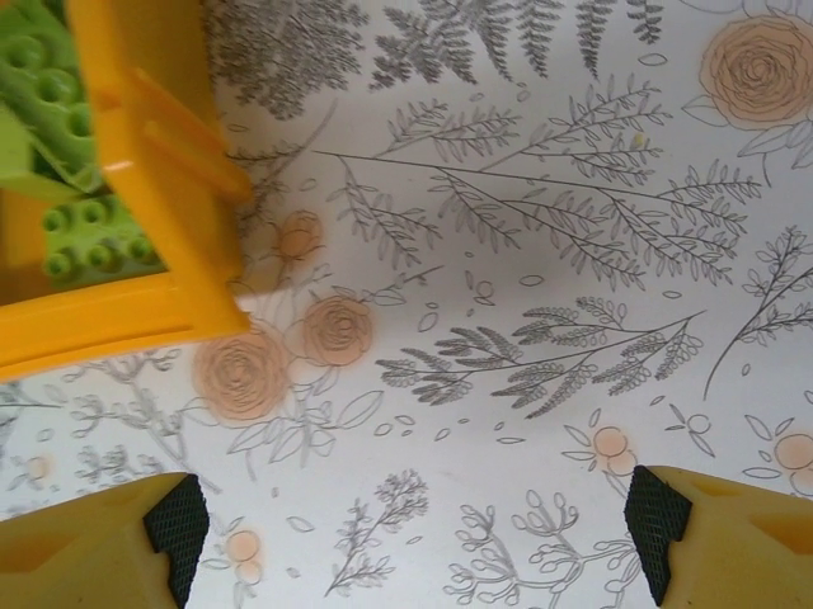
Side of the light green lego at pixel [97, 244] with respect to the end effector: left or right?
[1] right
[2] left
2
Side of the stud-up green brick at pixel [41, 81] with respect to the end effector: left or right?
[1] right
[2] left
2
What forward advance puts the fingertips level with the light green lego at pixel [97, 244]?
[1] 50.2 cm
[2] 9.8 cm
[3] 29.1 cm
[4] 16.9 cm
2
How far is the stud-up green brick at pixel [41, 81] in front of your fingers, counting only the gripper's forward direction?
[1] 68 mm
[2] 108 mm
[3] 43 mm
2
